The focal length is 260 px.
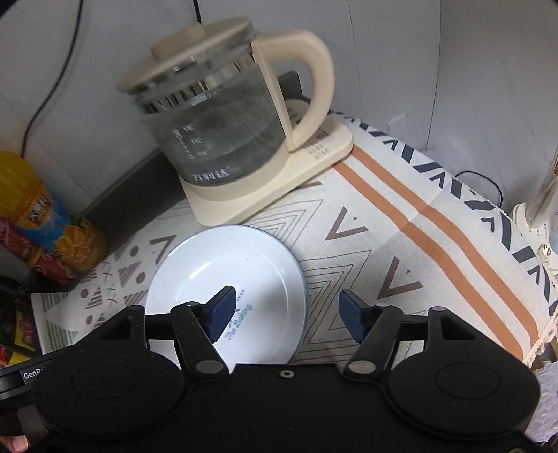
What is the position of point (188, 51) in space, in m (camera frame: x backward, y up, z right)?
(-0.158, 0.140, -0.077)

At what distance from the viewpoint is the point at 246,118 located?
223mm

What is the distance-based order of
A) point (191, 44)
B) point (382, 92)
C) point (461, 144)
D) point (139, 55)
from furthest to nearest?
point (461, 144) → point (382, 92) → point (139, 55) → point (191, 44)

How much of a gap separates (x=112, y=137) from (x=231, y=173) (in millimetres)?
225

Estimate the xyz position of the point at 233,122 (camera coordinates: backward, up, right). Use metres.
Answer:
(-0.218, 0.097, -0.048)

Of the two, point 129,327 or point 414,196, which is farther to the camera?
point 414,196

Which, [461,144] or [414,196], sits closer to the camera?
[414,196]

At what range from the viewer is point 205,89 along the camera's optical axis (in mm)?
185

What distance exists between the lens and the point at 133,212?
0.35m

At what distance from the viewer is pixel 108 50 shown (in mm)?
217

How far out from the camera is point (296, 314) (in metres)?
0.22

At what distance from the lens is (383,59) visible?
19.26 inches

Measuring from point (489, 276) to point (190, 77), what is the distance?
32.6 cm

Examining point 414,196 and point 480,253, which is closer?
point 480,253

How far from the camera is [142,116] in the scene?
21.0 centimetres

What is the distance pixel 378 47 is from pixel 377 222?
46.7 cm

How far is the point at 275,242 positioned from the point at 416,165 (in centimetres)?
19.9

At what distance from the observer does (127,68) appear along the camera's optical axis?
25.2cm

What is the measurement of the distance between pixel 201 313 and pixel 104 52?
0.36 metres

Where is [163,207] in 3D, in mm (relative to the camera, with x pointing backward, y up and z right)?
(-343, 31, -177)

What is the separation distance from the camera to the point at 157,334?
8.2 centimetres

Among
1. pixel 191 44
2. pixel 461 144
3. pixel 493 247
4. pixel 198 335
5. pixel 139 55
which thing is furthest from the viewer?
pixel 461 144

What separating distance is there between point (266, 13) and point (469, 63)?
2.019 feet
